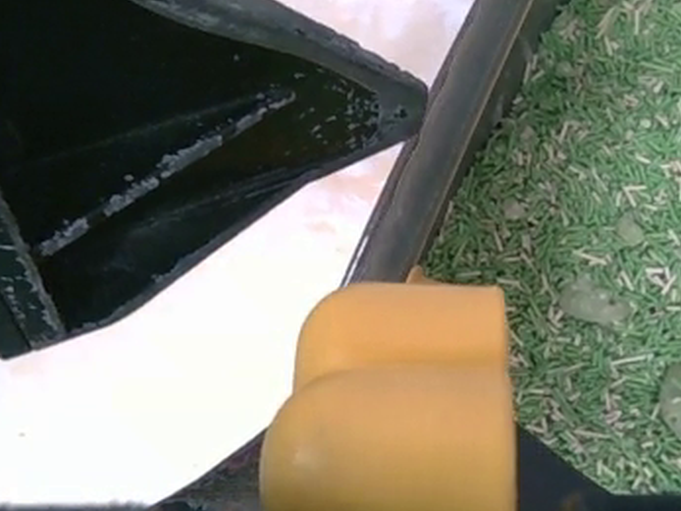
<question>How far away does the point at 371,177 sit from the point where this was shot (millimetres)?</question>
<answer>324 millimetres</answer>
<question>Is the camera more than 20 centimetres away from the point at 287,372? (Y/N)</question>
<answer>Y</answer>
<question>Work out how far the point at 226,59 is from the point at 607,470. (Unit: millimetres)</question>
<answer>189 millimetres</answer>
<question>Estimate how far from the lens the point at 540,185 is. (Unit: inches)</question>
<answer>10.1 inches</answer>
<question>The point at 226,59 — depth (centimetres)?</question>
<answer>11.5 centimetres</answer>
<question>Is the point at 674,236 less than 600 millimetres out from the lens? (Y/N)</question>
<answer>Y</answer>
